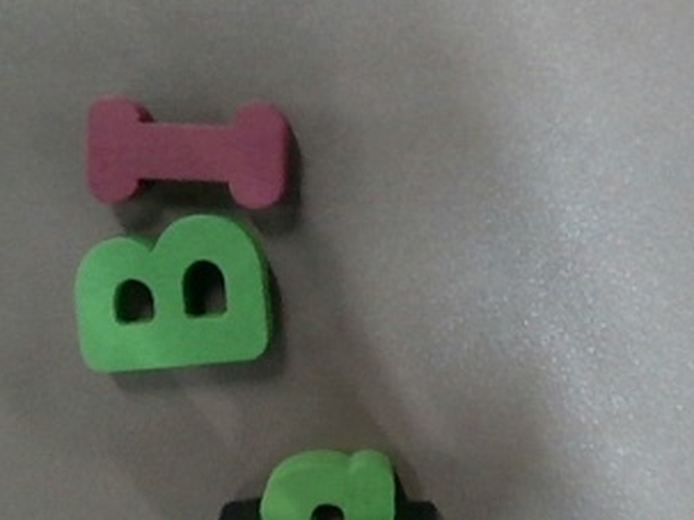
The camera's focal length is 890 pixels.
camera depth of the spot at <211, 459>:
6 inches.
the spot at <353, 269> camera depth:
6 inches.
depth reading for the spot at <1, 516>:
6 inches.
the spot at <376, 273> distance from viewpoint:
6 inches.
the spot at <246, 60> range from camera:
6 inches.
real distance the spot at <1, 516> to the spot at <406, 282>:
3 inches.
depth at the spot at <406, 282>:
6 inches.
